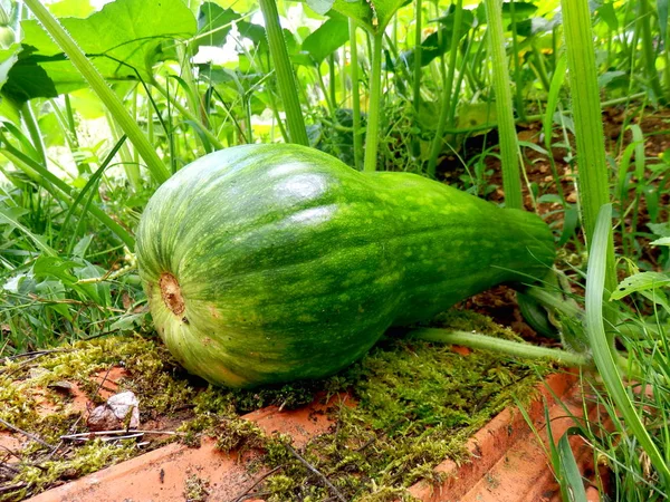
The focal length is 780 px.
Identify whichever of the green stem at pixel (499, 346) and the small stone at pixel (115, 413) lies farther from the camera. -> My answer is the green stem.
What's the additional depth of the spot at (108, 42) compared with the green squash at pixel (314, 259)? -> That's about 140 millimetres.
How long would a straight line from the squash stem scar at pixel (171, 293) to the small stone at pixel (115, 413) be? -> roughly 82 millimetres
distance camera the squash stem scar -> 506 millimetres or so.
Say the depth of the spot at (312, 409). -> The depth is 502 millimetres.
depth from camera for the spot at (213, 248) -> Maybe 478 millimetres.
